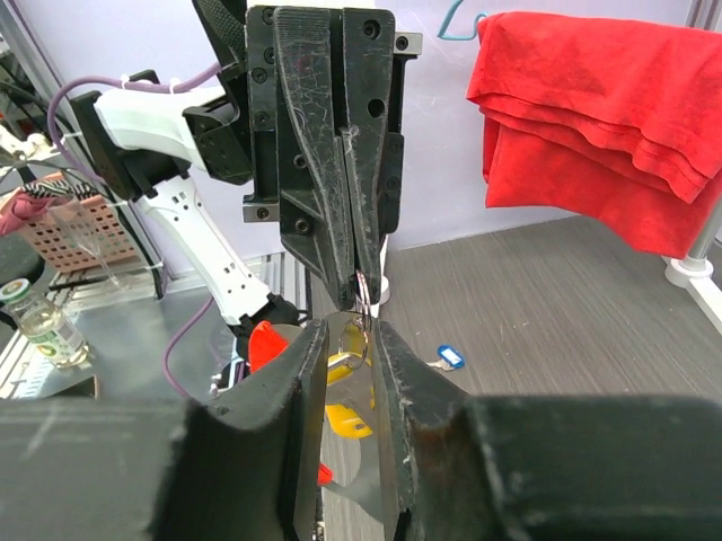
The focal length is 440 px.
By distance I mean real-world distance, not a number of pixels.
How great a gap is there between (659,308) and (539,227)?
0.26 m

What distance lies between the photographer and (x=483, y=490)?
0.119ft

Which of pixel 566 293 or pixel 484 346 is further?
pixel 566 293

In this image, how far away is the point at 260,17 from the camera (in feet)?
0.59

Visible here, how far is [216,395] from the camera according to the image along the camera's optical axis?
0.68m

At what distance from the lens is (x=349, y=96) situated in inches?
6.90

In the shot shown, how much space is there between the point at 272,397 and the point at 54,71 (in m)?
0.79

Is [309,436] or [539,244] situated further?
[539,244]

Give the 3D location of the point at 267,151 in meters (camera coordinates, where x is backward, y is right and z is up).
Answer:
(-0.215, -0.042, 0.060)

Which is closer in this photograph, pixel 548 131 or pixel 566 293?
pixel 548 131

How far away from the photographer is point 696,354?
1.955 feet

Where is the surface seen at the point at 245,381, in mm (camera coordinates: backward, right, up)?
(-92, -23, -22)

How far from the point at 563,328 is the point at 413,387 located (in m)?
0.66

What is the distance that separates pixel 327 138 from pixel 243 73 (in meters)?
0.15

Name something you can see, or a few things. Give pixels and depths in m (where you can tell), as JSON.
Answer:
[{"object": "yellow-tagged key", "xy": [351, 418]}, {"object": "bottle", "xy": [41, 327], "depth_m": 0.712}, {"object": "blue-tagged key", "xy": [449, 358], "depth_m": 0.651}, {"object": "large red cloth", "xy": [598, 112], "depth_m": 0.511}]

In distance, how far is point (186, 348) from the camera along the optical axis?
76.3 centimetres

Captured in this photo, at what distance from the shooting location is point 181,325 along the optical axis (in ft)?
2.67

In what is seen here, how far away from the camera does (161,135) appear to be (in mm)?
404
